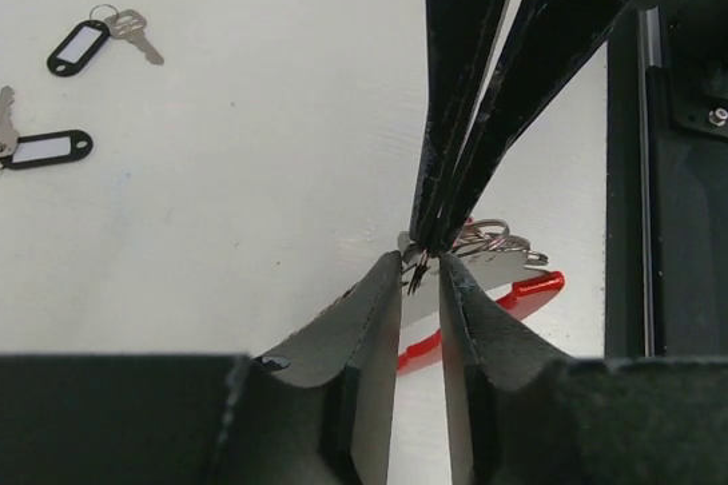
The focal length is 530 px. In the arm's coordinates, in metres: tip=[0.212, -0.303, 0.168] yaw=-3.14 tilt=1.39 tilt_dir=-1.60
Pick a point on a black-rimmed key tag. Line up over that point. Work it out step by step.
Black-rimmed key tag: pixel (90, 35)
Spot straight below the gripper: (418, 265)
Offset right in the image ≈ -0.196 m
Offset up in the image ≈ 0.205 m
Image right, in the arm's axes = (cos(yaw), sin(yaw)) = (cos(-3.14), sin(-3.14)) = (-1.000, -0.002)
Image up, in the arm's axes = (-sin(yaw), cos(yaw)) = (0.002, -1.000)
Move = offset right * image right + offset up * image up = -0.196 * (-1.000, -0.002) + 0.205 * (0.002, -1.000) = (0.196, -0.205) m
Target = tip + move = (0.212, -0.303) + (0.196, -0.205) = (0.408, -0.508) m
Distance to move = sqrt(0.196^2 + (-0.205)^2) = 0.284 m
Already lined up (within 0.02 m)? 0.284 >= 0.02, so no
